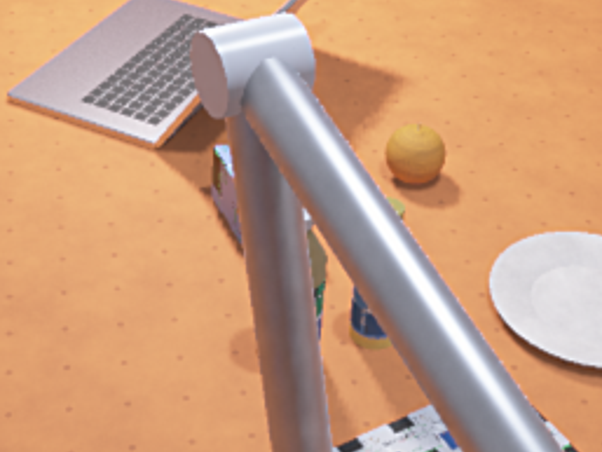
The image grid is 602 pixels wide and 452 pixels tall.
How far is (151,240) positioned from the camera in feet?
4.448

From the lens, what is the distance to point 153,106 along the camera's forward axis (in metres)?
1.541

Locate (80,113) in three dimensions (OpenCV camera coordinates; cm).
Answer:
(-27.2, -13.9, 152.1)

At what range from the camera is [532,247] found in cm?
136.3

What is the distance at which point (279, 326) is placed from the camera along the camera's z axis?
759 mm

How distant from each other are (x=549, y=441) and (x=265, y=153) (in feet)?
0.822

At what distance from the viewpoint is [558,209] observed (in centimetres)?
144.2

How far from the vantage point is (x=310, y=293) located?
764mm

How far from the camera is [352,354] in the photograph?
123.3 centimetres

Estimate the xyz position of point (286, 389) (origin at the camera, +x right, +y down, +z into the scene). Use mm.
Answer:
(-9, 103, 774)

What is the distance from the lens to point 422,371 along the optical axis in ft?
1.947

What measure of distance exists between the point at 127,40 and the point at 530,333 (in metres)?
0.722

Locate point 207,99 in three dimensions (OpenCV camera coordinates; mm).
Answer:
(-55, -74, 722)

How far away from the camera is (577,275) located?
52.90 inches
